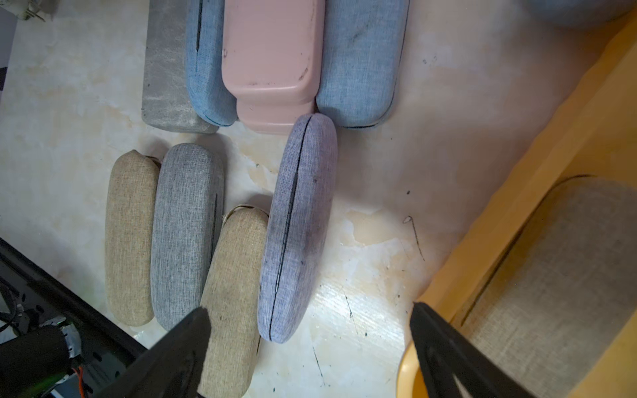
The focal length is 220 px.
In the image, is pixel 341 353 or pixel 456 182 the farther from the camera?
pixel 341 353

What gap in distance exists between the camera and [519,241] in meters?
0.139

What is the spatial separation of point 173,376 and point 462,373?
8.7cm

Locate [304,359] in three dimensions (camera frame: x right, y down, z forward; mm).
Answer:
(-14, 139, 210)

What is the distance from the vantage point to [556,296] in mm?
137

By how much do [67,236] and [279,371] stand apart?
0.316 m

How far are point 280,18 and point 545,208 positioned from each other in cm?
20.1

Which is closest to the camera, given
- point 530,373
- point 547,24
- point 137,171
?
point 530,373

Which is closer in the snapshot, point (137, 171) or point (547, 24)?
point (547, 24)

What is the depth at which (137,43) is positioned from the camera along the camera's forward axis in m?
0.254

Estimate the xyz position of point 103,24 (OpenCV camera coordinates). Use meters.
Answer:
(-0.271, -0.205, 0.267)

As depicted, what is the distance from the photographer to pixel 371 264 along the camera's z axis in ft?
0.639

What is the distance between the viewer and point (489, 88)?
0.175 m

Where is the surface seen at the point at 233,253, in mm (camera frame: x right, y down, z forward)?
(-72, 43, 189)

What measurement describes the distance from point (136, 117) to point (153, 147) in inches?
1.70

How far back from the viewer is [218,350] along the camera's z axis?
0.615 ft

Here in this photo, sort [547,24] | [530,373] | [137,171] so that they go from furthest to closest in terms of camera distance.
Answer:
[137,171] > [547,24] > [530,373]

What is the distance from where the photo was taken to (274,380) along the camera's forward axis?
217 mm

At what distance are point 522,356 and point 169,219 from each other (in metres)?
0.275

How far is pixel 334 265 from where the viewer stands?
0.663 ft

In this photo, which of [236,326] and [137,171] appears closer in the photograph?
[236,326]

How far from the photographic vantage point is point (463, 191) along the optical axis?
0.179m

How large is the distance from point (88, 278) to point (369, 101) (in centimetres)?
37.9
